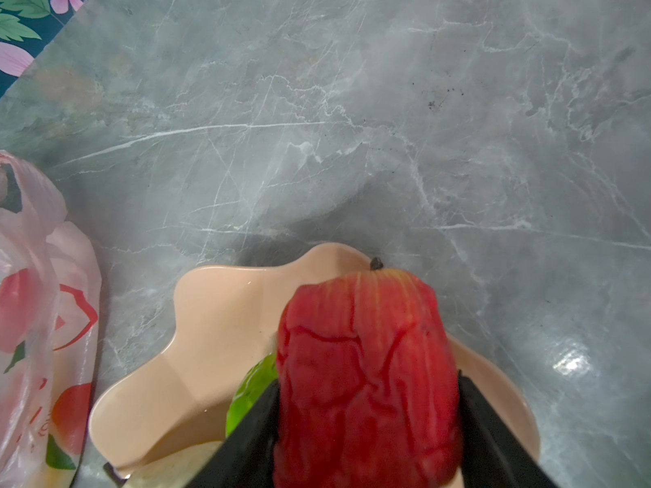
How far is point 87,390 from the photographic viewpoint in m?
0.287

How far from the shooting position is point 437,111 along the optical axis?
0.192 meters

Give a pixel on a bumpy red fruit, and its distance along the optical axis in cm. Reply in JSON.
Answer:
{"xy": [365, 330], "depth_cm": 7.7}

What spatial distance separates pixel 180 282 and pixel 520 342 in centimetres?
20.6

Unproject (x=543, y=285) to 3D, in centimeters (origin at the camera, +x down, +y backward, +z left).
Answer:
(2.4, -15.1, -13.4)

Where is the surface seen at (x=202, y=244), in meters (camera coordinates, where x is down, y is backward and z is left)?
(0.000, -0.266, 0.108)

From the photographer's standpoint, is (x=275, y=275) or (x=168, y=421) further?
(x=168, y=421)

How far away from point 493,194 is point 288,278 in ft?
0.469

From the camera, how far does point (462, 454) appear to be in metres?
0.073

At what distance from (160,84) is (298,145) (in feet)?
0.635

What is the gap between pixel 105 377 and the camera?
29.2 centimetres

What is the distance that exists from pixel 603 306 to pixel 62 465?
0.432 m

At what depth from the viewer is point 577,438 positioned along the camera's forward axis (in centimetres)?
13.6

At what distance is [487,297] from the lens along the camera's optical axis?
0.164m

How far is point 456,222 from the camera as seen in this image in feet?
0.581

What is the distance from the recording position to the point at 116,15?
14.67 inches

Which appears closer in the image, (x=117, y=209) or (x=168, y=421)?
(x=168, y=421)

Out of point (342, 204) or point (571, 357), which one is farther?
point (342, 204)
